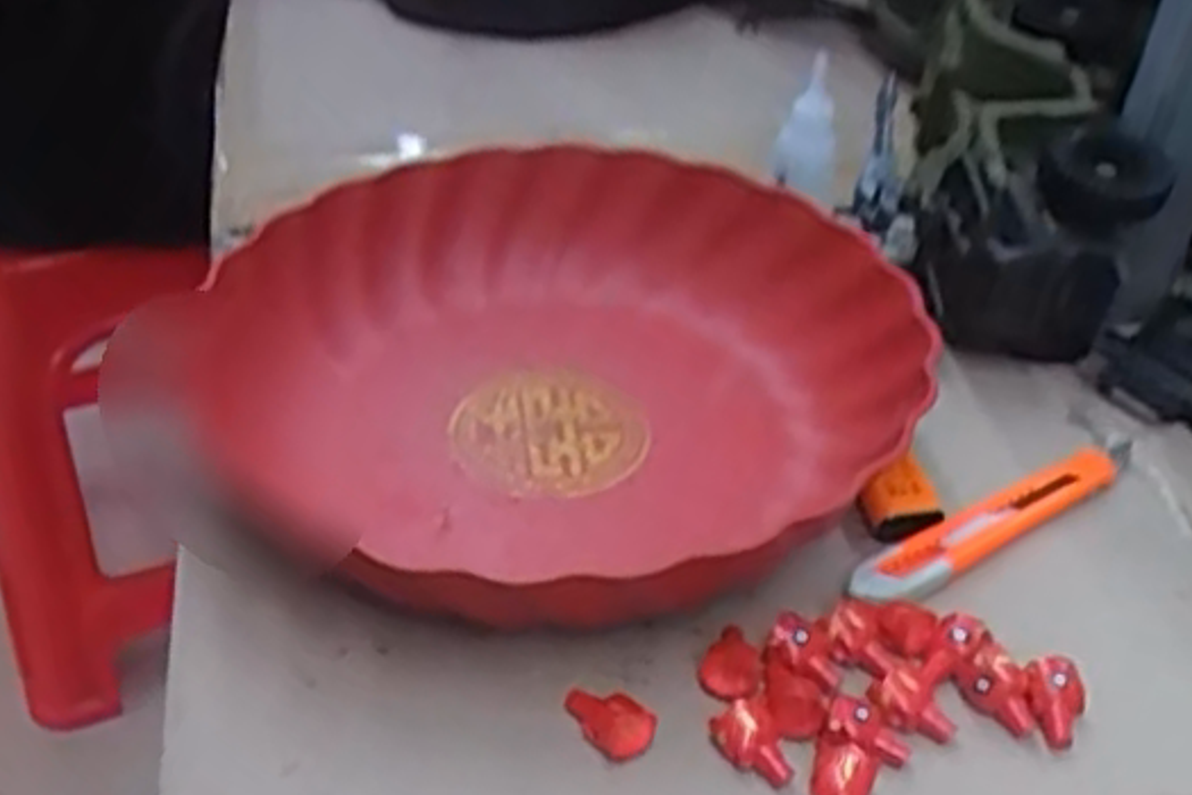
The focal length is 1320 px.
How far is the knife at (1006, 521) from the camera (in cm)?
44.3
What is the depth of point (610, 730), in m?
0.372
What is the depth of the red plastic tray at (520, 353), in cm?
45.5
